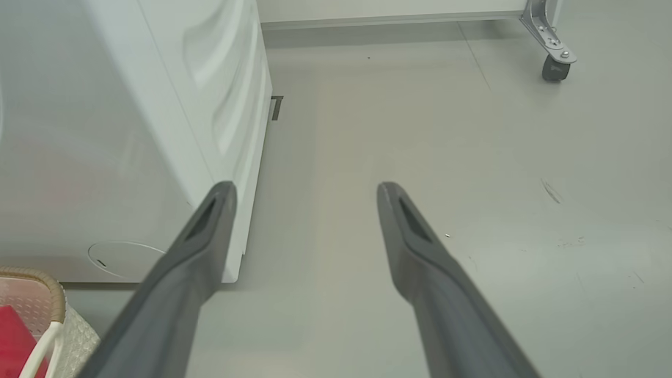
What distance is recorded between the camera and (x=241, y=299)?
46.8 centimetres

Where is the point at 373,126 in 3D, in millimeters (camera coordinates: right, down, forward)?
(67, -122, 708)

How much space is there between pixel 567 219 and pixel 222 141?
1.613ft

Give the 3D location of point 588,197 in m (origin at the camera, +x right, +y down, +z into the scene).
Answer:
(0.370, 0.013, 0.574)

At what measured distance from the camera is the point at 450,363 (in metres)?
0.066

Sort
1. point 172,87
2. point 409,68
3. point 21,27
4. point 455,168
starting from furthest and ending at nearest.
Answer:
point 409,68
point 455,168
point 172,87
point 21,27

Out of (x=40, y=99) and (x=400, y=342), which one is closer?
(x=40, y=99)

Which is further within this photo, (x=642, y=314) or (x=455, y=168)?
(x=455, y=168)

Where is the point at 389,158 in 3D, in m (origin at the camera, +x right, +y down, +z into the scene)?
(0.087, -0.055, 0.646)

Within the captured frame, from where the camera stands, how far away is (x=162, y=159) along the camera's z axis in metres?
0.275

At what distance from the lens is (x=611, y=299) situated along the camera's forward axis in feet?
1.519

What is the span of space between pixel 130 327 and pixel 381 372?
40.0cm

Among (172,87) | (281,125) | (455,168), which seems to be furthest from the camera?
(281,125)

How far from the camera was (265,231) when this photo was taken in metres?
0.542

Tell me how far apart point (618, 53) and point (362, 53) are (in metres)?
0.562

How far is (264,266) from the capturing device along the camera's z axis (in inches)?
19.75

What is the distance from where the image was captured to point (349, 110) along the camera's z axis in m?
0.749

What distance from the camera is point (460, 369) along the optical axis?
63 millimetres

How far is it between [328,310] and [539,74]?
0.680 meters

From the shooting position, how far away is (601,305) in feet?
1.503

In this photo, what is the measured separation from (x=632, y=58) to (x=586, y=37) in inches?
4.54

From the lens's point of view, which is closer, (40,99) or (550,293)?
(40,99)

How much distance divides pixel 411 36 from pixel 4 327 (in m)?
0.996
